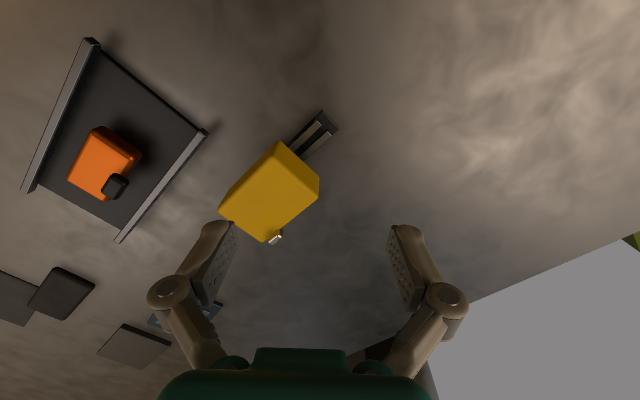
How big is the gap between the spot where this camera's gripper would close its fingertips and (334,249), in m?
0.292

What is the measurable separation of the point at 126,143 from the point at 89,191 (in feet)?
0.274

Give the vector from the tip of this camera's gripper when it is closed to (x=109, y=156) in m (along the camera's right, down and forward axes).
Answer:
(-0.231, -0.065, 0.164)

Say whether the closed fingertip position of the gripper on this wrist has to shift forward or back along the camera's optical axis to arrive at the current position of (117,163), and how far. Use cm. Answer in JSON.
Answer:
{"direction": "forward", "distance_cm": 16.9}

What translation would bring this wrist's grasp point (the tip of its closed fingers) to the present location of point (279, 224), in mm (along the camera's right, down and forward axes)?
(-39, 10, 146)

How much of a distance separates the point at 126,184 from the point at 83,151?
0.176ft

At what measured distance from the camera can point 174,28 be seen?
0.803 ft

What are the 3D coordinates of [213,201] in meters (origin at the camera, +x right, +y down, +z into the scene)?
(-0.150, 0.002, 0.356)

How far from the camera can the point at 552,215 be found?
35.6 cm

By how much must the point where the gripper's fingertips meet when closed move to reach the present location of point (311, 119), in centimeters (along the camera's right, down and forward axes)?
(-0.6, -10.8, 17.1)

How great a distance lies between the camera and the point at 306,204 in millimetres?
250

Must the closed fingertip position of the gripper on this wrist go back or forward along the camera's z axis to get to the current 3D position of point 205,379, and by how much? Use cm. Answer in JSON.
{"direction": "back", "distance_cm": 6.8}

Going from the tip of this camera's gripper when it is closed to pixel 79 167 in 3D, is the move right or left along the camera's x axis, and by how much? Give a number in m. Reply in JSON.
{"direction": "left", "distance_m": 0.273}

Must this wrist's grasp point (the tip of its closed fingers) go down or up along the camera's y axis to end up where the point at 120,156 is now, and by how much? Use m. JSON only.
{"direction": "up", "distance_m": 0.064}

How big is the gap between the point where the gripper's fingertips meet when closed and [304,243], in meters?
0.283

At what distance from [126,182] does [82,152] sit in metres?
0.053

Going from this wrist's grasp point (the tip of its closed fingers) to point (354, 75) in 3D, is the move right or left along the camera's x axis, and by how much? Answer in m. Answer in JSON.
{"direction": "right", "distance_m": 0.039}

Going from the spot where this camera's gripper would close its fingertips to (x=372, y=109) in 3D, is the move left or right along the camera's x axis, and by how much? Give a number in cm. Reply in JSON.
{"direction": "right", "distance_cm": 6.2}

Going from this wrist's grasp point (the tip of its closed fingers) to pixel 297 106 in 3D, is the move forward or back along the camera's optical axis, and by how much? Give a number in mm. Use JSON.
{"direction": "forward", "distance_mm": 163}

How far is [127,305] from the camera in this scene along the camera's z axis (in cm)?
50.0
